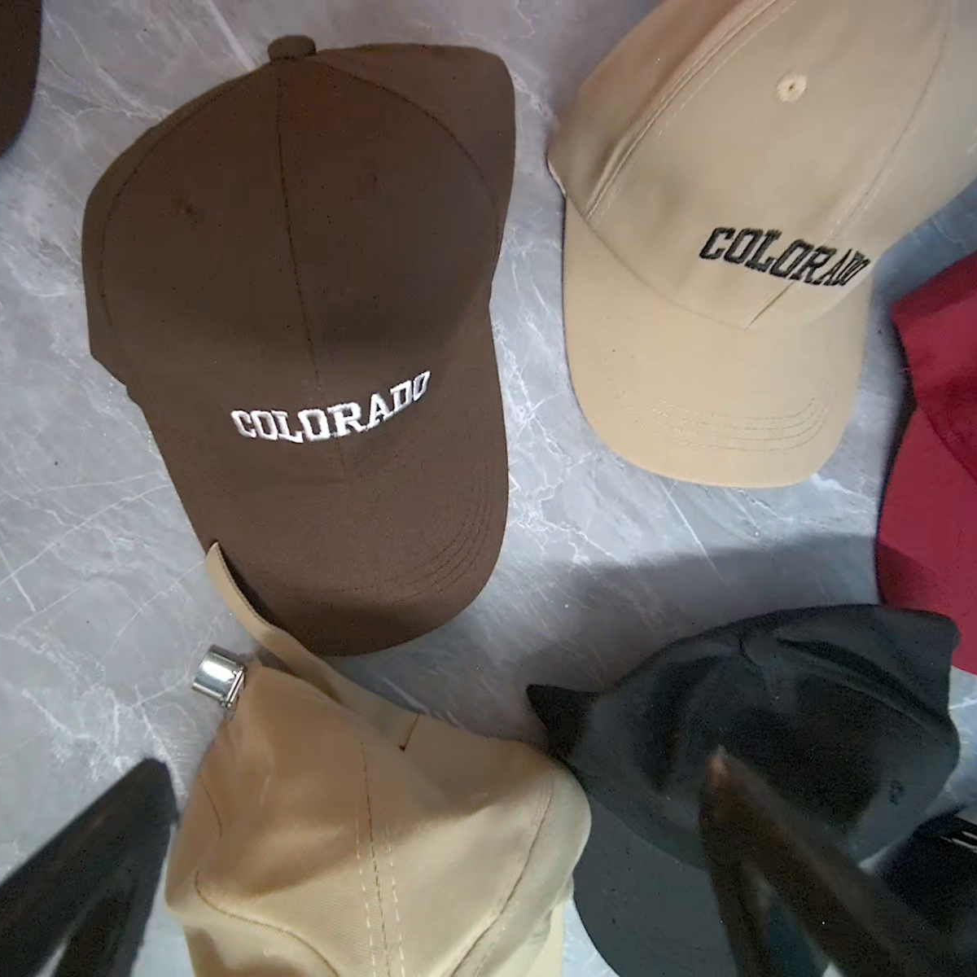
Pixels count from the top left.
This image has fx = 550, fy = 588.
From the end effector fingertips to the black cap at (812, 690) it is 23.7 centimetres.
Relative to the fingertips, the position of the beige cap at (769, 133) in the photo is higher.
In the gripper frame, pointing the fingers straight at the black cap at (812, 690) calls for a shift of 17.2 centimetres to the right and 10.8 centimetres down.
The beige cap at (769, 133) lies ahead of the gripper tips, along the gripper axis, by 18.1 centimetres.
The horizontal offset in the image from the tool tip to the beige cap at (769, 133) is 12.7 centimetres to the right.
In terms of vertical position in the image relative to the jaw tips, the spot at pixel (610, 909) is further down.
